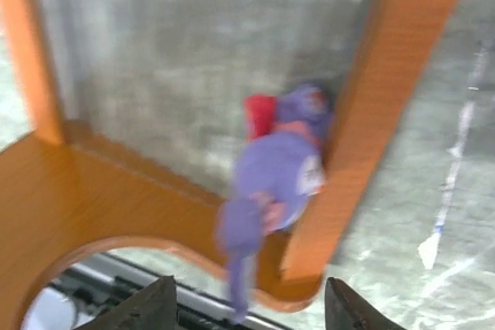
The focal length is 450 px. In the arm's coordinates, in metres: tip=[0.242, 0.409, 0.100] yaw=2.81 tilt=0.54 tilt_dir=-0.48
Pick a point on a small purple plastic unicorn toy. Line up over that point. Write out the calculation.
Small purple plastic unicorn toy: at (278, 171)
Where the gripper would land: (249, 289)
Error right in the picture: about -0.007 m (measured parallel to the ground, though from here the point appears right of the landing spot)
Error up in the picture: about 0.025 m
Picture right, in the arm's axes = (cos(yaw), sin(yaw)) = (cos(2.81), sin(2.81)) = (-0.946, 0.326)
Picture up, in the arm's axes = (-sin(yaw), cos(yaw)) = (-0.326, -0.946)
Move = error right * picture right + error up * picture up = -0.007 * (-0.946, 0.326) + 0.025 * (-0.326, -0.946) = (-0.002, -0.026) m
Target = tip + move = (0.242, 0.409) + (-0.002, -0.026) = (0.240, 0.383) m
Distance to move = sqrt((-0.002)^2 + (-0.026)^2) = 0.026 m
Lined up already (within 0.02 m)? 0.026 >= 0.02, so no
